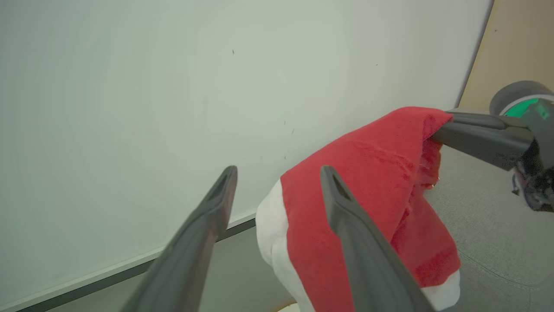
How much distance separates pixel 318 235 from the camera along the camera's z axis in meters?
0.158

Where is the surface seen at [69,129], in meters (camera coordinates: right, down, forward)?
(-0.426, -0.071, 0.401)

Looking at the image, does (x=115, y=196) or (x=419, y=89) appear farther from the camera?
(x=419, y=89)

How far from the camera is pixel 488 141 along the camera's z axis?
14.7cm

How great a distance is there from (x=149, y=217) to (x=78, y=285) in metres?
0.257

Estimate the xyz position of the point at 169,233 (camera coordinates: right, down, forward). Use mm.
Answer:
(-328, 207, 615)

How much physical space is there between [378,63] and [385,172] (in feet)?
2.655

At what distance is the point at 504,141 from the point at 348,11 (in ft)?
2.195

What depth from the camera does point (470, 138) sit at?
153 mm

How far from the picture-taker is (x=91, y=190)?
464 mm

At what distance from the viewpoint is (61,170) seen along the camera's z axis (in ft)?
1.373

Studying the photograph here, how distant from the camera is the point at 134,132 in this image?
46.6 cm

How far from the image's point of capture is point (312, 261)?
0.517 ft

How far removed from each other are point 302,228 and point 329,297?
0.054 metres

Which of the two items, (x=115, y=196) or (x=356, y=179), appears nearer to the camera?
(x=356, y=179)

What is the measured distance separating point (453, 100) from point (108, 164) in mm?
1779

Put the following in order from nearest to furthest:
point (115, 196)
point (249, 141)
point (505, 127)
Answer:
point (505, 127) < point (115, 196) < point (249, 141)

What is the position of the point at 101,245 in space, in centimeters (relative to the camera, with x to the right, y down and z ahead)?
(-46.6, 21.3, 52.5)

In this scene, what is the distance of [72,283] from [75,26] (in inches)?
23.99

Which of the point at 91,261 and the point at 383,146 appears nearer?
the point at 383,146

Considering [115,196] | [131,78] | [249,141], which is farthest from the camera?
[249,141]

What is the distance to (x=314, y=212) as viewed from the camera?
165 mm

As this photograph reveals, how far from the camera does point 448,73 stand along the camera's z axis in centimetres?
112.4
